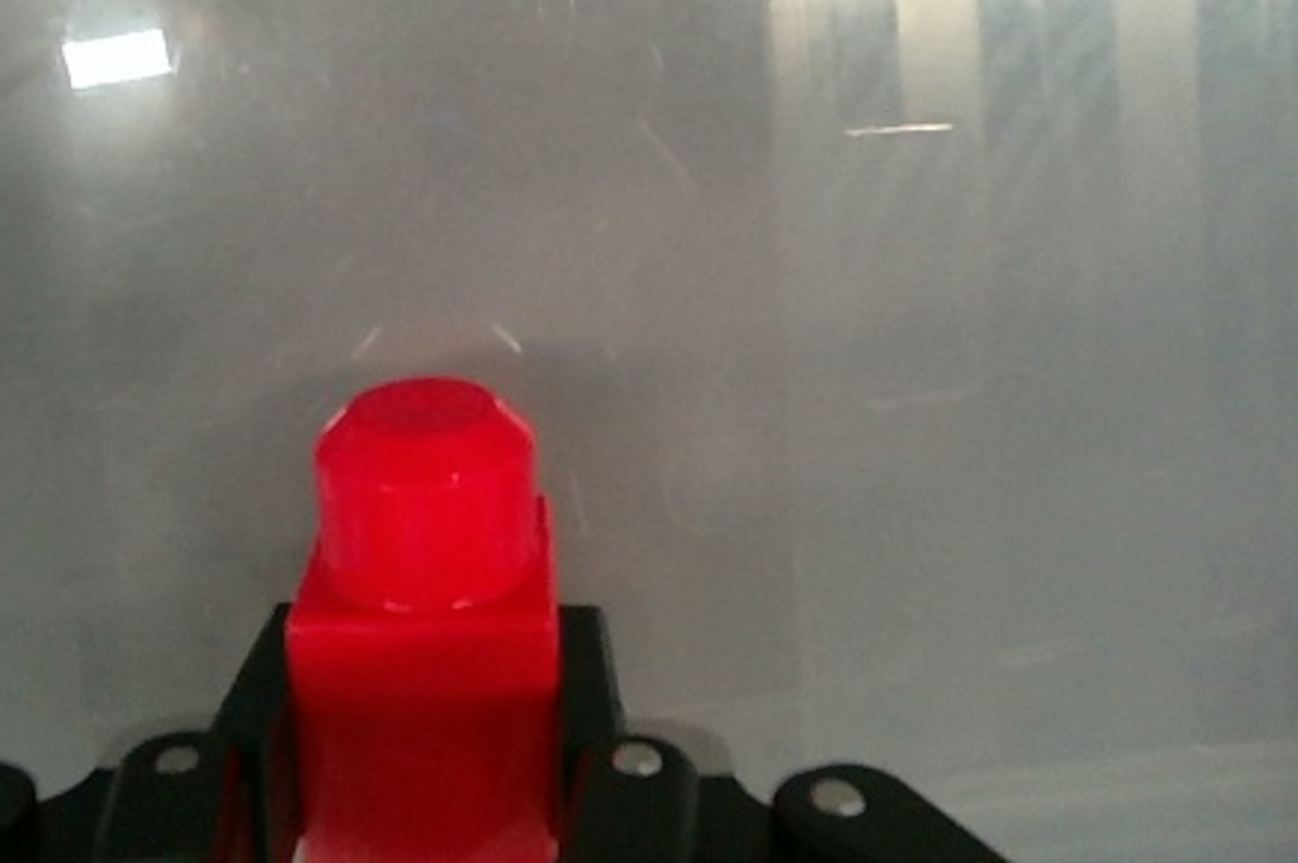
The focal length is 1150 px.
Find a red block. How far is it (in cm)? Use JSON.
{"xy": [421, 628], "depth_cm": 13.0}
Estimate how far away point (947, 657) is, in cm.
16.9
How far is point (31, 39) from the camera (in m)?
0.15
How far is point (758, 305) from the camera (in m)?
0.16
